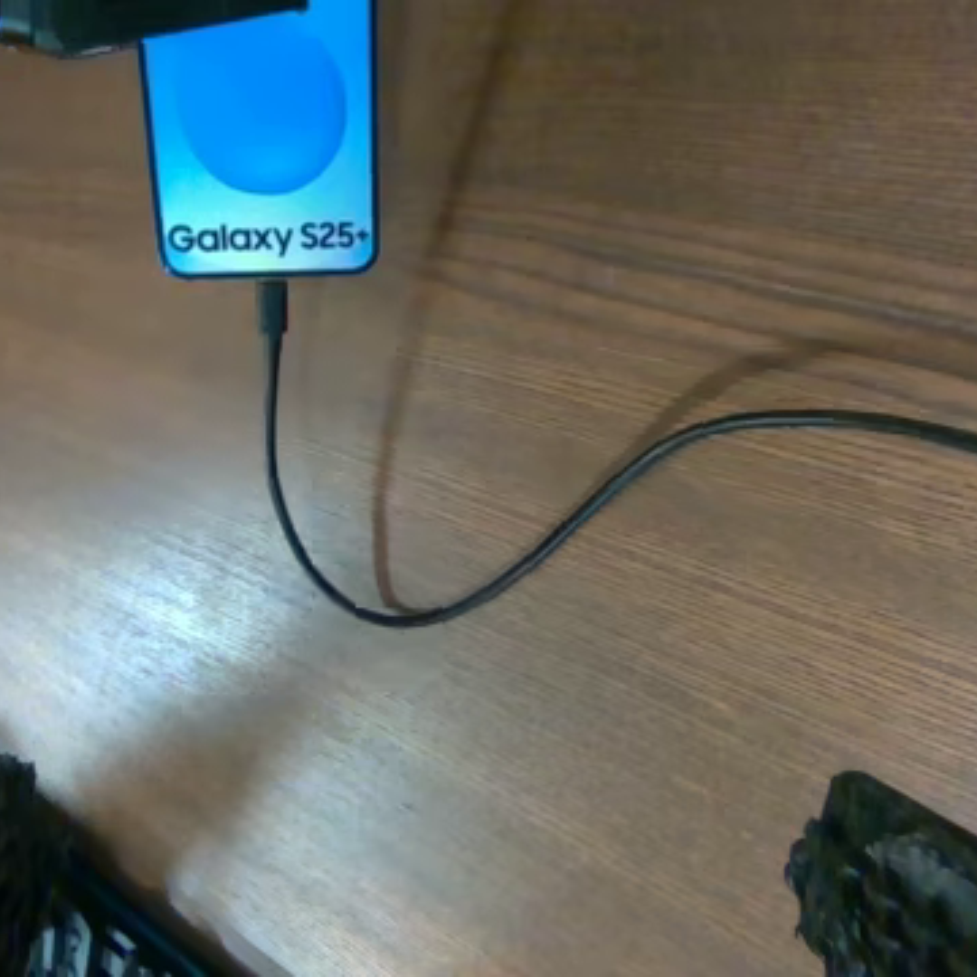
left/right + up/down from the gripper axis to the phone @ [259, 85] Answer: left by 58 millimetres; up by 71 millimetres
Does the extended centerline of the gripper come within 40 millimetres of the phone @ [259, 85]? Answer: no
